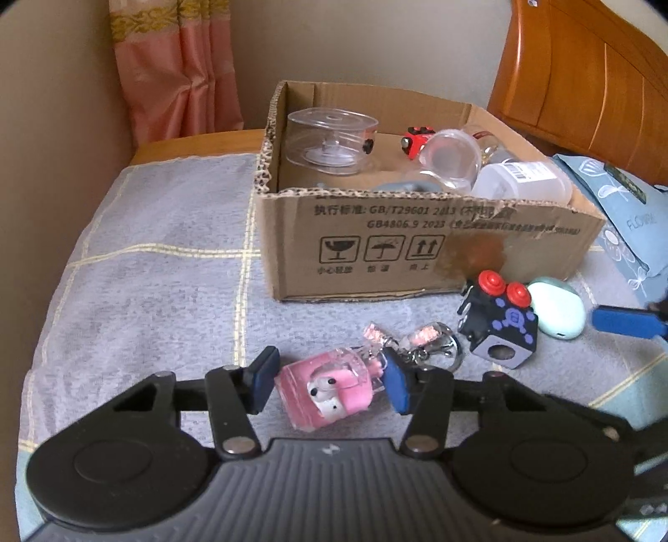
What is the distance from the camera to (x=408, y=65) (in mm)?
695

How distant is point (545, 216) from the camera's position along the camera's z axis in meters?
0.153

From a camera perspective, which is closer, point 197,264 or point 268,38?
point 197,264

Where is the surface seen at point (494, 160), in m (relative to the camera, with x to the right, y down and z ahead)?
(0.146, -0.107, 0.235)

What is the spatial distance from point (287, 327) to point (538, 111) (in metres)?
0.851

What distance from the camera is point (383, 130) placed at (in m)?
0.347

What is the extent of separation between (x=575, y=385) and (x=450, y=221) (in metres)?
0.151

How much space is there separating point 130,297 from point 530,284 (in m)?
0.283

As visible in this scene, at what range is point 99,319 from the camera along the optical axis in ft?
0.517

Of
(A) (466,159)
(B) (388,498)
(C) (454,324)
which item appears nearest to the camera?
(B) (388,498)

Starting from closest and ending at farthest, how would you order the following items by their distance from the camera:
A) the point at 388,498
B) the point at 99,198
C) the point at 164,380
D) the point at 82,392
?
the point at 388,498, the point at 164,380, the point at 82,392, the point at 99,198

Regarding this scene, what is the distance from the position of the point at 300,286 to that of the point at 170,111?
533 mm

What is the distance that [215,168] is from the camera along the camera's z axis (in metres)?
0.275

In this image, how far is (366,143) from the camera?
0.807 feet

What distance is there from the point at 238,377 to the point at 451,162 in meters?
0.237

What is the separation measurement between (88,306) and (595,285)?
0.429m

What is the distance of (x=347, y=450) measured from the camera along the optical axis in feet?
0.190

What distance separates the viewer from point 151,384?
0.082 m

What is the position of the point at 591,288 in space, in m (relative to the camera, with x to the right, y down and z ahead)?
(0.252, 0.008, 0.221)

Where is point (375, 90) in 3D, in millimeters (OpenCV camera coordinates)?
(52, -219, 308)

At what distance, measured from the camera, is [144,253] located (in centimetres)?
19.5

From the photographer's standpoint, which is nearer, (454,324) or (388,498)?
(388,498)

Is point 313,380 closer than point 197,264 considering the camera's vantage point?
Yes
